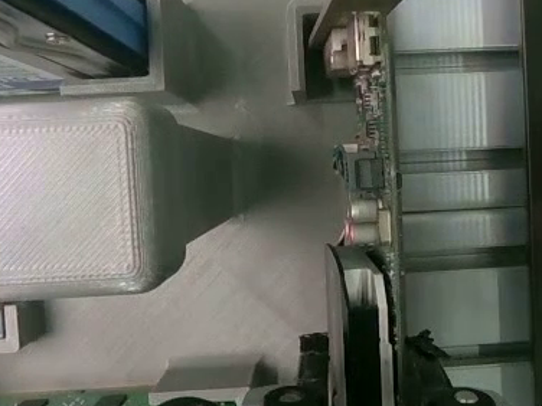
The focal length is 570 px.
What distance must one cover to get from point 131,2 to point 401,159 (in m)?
0.12

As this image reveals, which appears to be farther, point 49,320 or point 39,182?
point 49,320

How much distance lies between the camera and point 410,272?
226 mm

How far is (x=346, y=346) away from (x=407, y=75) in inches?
4.77

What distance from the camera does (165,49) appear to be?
0.18 m

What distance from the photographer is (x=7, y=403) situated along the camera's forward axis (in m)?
0.23

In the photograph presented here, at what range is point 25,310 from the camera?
224 millimetres

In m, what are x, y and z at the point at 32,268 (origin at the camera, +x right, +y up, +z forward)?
(-0.033, -0.009, 0.085)

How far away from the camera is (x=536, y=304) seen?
205 millimetres

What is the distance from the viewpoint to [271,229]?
0.738ft

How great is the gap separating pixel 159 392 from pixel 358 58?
0.461 ft

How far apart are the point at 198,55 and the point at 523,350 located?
175mm

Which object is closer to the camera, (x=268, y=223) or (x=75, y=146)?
(x=75, y=146)

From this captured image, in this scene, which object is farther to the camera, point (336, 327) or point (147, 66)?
point (147, 66)

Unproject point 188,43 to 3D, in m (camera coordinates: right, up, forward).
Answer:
(-0.029, 0.057, 0.206)

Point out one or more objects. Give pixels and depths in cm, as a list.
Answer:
- gpu [366,259]: 15.1 cm

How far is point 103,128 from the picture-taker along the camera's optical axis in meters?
0.08

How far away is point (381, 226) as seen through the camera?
0.14 metres
